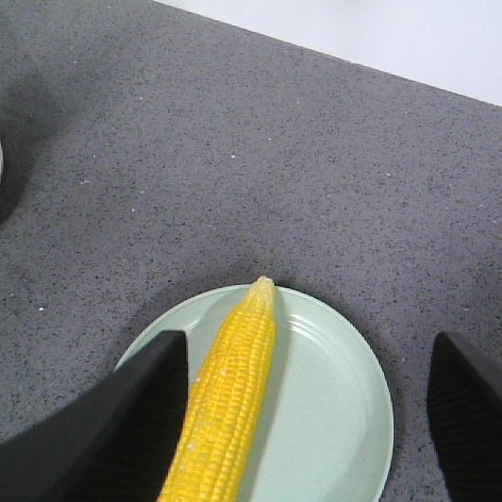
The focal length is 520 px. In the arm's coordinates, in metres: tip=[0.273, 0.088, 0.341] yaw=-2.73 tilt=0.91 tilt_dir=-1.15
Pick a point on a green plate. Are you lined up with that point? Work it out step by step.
Green plate: pixel (323, 446)
Where the gripper would land if it went straight down: (306, 488)
Error right in the image ≈ 0.012 m
Error up in the image ≈ 0.024 m
Image right, in the arm's axes = (cos(yaw), sin(yaw)) = (cos(-2.73), sin(-2.73)) = (-0.916, -0.400)
Image up, in the arm's axes = (-sin(yaw), cos(yaw)) = (0.400, -0.916)
Move = error right × image right + error up × image up = 0.012 × (-0.916, -0.400) + 0.024 × (0.400, -0.916) = (-0.001, -0.027) m
Target = tip + move = (0.273, 0.088) + (-0.001, -0.027) = (0.272, 0.061) m
Length of the move = √((-0.001)² + (-0.027)²) = 0.027 m
Lined up (within 0.02 m)? 0.027 ≥ 0.02, so no
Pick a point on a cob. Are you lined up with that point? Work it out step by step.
Cob: pixel (226, 396)
Where the gripper would land if it went straight down: (306, 488)
Error right in the image ≈ -0.050 m
Error up in the image ≈ 0.049 m
Image right, in the arm's axes = (cos(yaw), sin(yaw)) = (cos(-2.73), sin(-2.73)) = (-0.916, -0.400)
Image up, in the arm's axes = (-sin(yaw), cos(yaw)) = (0.400, -0.916)
Move = error right × image right + error up × image up = -0.050 × (-0.916, -0.400) + 0.049 × (0.400, -0.916) = (0.065, -0.025) m
Target = tip + move = (0.273, 0.088) + (0.065, -0.025) = (0.338, 0.063) m
Length of the move = √(0.065² + (-0.025)²) = 0.070 m
Lined up (within 0.02 m)? 0.070 ≥ 0.02, so no
